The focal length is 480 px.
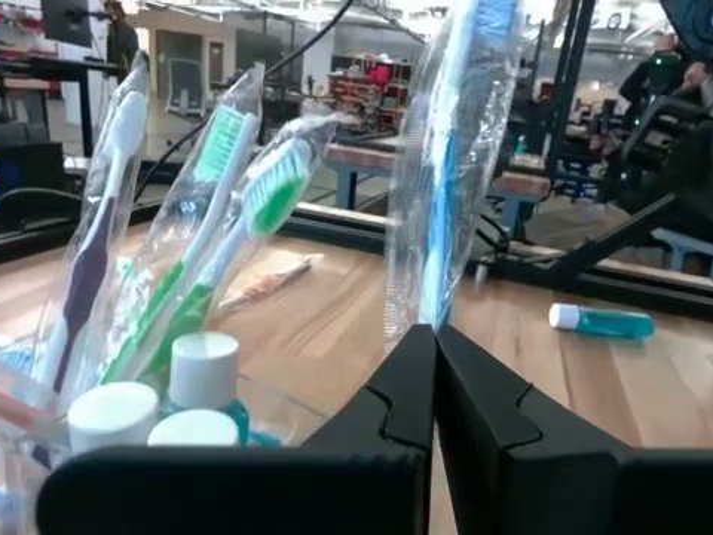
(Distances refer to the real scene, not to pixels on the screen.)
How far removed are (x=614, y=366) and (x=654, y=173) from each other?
0.160m

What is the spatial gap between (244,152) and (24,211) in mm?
455

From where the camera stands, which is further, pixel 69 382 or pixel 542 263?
pixel 542 263

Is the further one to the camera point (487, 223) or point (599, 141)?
point (599, 141)

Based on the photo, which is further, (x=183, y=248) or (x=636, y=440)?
(x=636, y=440)

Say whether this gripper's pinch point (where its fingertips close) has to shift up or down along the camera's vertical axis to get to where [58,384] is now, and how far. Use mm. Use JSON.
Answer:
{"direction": "down", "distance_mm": 25}

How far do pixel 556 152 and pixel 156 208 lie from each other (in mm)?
1395

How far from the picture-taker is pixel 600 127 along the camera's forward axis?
7.260 ft

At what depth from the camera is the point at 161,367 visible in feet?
0.599

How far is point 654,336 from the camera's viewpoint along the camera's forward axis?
1.496ft

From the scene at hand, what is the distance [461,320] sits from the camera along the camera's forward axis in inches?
17.66

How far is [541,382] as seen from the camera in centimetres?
35.6

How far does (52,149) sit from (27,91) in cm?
51.5

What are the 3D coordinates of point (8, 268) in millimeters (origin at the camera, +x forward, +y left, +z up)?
(460, 320, -1)

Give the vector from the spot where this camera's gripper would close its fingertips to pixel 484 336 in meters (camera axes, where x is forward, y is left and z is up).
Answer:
(0.313, -0.098, -0.041)

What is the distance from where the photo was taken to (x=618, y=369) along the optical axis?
15.24 inches

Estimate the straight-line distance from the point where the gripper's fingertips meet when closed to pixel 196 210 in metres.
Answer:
0.125

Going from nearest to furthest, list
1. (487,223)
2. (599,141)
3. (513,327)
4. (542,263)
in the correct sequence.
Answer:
(513,327)
(542,263)
(487,223)
(599,141)

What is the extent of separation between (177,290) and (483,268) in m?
0.425

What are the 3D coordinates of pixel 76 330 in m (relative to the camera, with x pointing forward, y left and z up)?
(0.193, 0.109, -0.025)

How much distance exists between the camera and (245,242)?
0.177m

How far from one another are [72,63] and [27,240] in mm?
3951

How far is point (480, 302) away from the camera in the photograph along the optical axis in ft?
1.630

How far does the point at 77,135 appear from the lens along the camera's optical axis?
13.436 feet

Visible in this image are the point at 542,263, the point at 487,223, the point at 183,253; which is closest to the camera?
the point at 183,253

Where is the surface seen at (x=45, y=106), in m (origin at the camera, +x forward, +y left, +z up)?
(3.573, 2.228, 1.157)

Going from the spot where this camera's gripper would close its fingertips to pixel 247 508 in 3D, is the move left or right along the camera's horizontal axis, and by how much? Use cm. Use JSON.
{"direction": "left", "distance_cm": 2.5}
